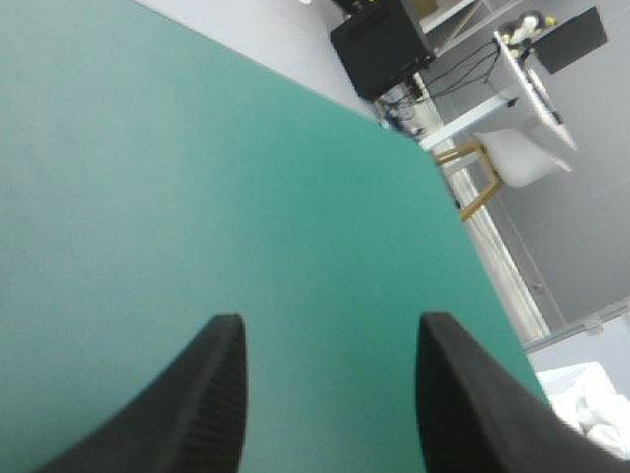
(1) Does point (167,391) lie beyond 7 inches of the camera?
Solution: No
(2) Is the separation between point (205,435) and the camera under 7 inches?
Solution: Yes
(3) Which is the far one, point (423,408) or point (547,418)?
Solution: Point (423,408) is the farther one.
(4) In the actual world, point (172,370) is how far from point (547,418)? I need it in inches.
Solution: Estimated: 2.0 inches.
(5) Say whether point (172,370) is located less than 8.9 inches from the camera that shot this.
Solution: Yes
(6) Estimate, in the real 3D scene, the distance from point (205,361) to point (216,429). I need it in inches.
Solution: I'd say 0.4 inches.
(7) Find the depth of point (216,429). I need it in inches.
Solution: Roughly 3.8 inches.
